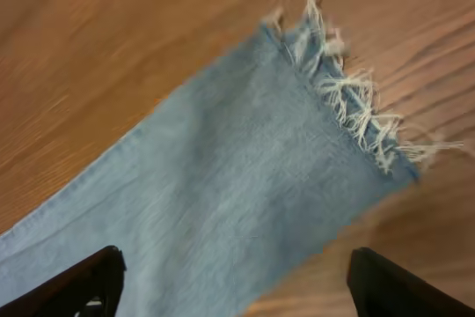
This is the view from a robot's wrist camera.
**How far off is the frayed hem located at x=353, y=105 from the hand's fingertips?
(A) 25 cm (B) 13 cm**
(B)

